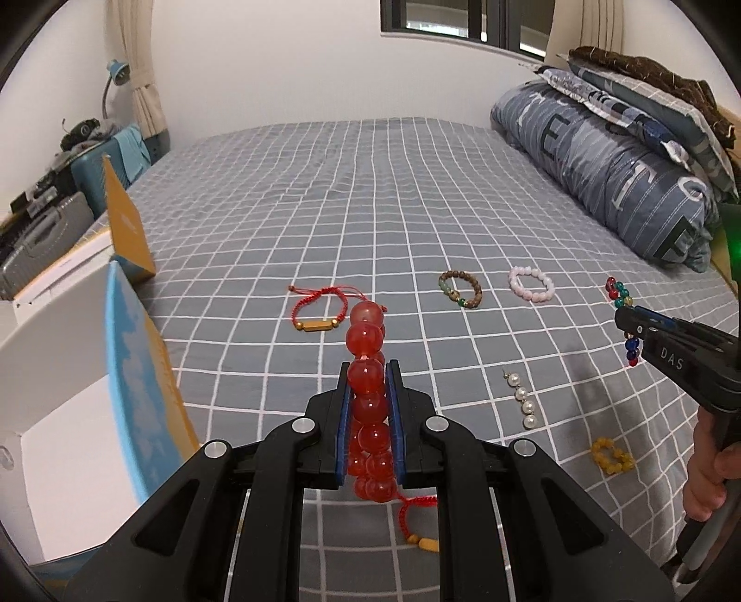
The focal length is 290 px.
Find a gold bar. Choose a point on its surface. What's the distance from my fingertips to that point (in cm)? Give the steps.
Where the fingertips would meet: at (367, 378), depth ≈ 13.1 cm
Gold bar: at (317, 324), depth ≈ 28.4 cm
Ahead = object depth - fingertip depth = 28.4 - 13.1 = 15.3 cm
Right of the fingertips ≈ -5.0 cm
Down from the fingertips ≈ -1.4 cm
Straight-line distance = √(ahead² + right² + down²) = √(15.3² + (-5.0)² + (-1.4)²) = 16.2 cm
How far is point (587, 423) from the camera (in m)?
0.196
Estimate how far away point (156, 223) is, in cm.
52.0
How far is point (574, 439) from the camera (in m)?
0.188
